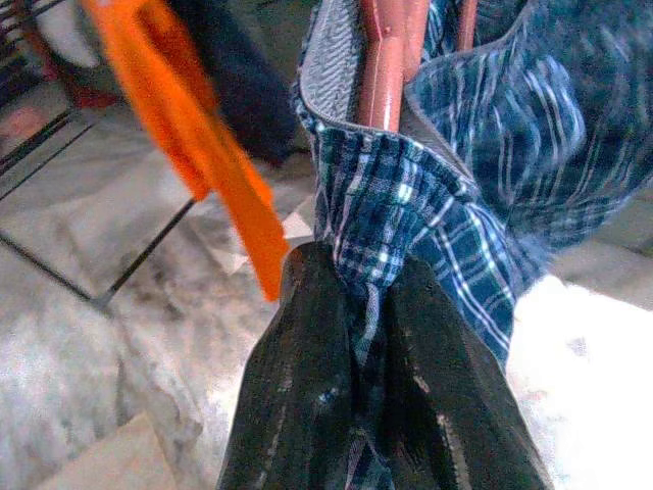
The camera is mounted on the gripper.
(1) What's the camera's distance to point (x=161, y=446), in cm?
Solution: approximately 80 cm
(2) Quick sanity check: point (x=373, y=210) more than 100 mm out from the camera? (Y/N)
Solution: N
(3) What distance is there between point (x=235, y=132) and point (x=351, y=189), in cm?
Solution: approximately 50 cm
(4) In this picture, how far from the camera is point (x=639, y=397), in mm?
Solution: approximately 745 mm
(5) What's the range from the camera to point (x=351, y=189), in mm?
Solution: approximately 70 mm
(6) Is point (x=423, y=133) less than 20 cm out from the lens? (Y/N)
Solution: Y
